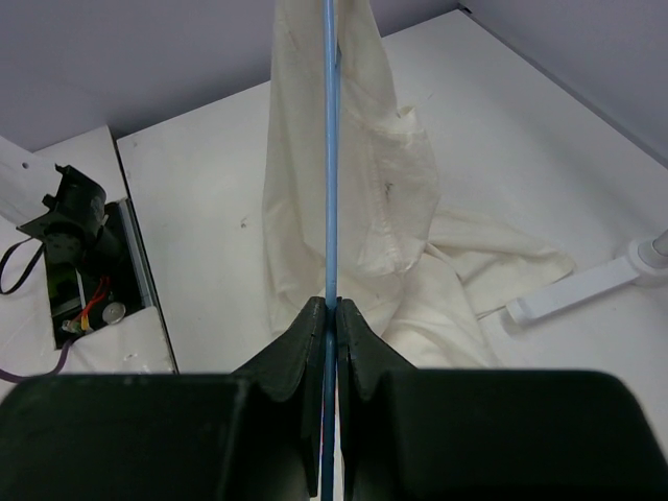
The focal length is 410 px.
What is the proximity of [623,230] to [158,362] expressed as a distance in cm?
60.3

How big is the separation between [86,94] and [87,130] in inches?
2.79

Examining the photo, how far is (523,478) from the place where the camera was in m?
0.029

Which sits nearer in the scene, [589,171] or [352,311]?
[352,311]

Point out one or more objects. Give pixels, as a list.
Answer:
- t-shirt (365, 209)

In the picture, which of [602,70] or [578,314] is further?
[602,70]

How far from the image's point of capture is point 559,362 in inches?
17.48

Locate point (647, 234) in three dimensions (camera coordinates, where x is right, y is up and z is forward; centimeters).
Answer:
(40.4, 1.8, 51.8)

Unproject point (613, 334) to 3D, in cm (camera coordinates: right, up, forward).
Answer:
(31.6, -9.6, 45.5)

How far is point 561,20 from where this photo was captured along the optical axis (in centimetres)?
65.2

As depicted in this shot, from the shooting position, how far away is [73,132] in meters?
0.699

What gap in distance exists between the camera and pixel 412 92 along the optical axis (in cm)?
69.9

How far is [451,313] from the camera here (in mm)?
479

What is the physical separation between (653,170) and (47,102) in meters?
0.913

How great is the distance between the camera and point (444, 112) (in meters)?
0.667

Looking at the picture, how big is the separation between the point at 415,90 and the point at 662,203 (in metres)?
0.396

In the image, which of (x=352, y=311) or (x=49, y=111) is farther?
(x=49, y=111)

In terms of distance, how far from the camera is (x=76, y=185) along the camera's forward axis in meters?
0.457
